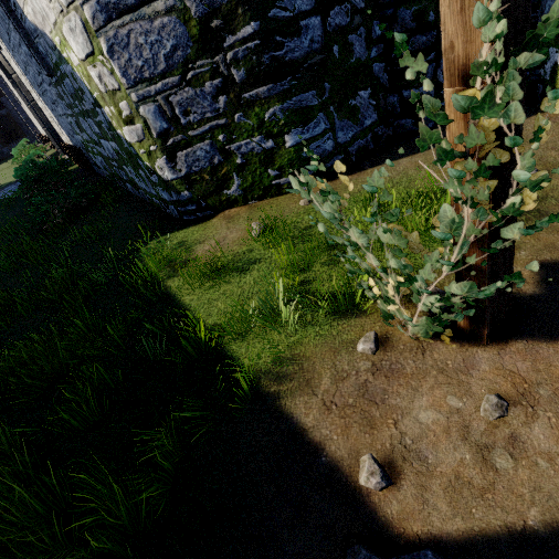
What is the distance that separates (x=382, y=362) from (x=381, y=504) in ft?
3.64

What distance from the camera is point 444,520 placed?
2253 mm

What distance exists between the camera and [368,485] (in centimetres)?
248

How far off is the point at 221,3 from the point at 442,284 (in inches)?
179

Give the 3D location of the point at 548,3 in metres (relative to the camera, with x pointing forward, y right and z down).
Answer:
(5.11, 3.74, -3.87)

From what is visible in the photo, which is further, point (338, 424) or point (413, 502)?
point (338, 424)

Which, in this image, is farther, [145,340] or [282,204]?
[282,204]

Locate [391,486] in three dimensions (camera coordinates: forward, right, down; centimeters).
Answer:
(248, 74, 138)

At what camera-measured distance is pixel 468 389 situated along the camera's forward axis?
2.81 metres

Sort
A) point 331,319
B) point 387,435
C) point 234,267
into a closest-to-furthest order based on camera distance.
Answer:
point 387,435 → point 331,319 → point 234,267

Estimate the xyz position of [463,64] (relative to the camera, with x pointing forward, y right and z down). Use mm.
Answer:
(1831, 926, -1093)

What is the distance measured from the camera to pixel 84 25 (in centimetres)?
492

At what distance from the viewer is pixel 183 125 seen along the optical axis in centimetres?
571

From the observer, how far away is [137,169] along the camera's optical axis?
736cm

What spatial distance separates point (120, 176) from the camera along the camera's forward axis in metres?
9.59

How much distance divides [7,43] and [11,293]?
1079 cm

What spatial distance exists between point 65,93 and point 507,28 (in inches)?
403

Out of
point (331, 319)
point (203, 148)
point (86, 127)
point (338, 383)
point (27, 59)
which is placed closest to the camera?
point (338, 383)

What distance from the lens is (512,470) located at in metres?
2.34

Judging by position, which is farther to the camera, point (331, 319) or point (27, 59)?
point (27, 59)

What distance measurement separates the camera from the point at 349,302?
153 inches

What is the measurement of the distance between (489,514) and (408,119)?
6.23 metres

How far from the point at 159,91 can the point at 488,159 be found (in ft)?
17.0
